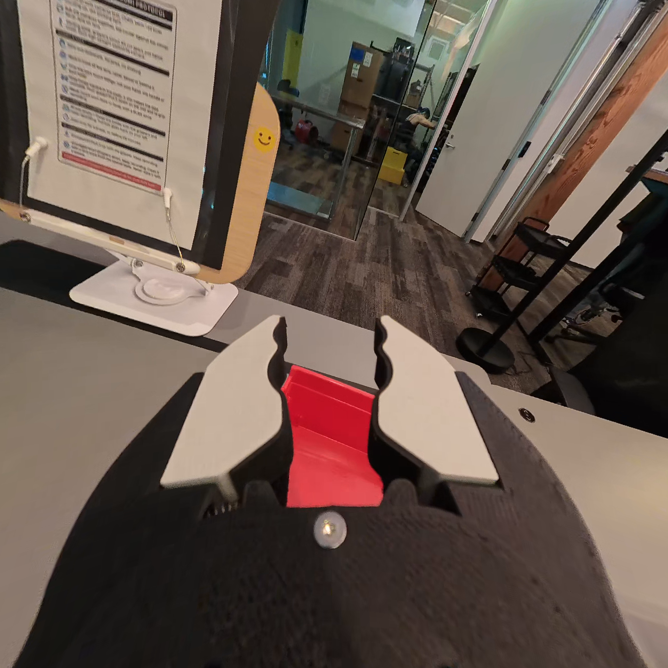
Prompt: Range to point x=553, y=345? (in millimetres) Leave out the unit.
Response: 2305

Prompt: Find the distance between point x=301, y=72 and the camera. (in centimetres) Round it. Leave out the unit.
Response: 485

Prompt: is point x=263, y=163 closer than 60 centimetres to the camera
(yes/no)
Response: yes

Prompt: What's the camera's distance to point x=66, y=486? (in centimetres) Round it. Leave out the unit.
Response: 28

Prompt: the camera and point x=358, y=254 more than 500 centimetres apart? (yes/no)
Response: no

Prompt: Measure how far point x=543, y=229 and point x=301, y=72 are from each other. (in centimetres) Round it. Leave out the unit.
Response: 504

